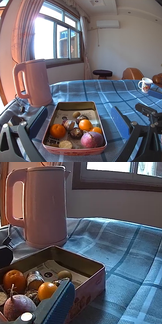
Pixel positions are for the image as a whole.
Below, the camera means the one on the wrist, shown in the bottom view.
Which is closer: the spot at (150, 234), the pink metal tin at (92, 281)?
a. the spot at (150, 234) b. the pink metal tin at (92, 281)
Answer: b.
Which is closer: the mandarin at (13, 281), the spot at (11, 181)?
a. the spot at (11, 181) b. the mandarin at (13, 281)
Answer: b.
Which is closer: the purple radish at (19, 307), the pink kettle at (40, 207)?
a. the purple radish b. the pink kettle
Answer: a.
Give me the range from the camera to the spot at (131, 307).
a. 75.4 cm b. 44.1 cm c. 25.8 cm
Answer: c.
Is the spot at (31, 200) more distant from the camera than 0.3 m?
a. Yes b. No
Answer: a.
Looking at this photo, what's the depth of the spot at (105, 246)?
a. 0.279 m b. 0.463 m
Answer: b.
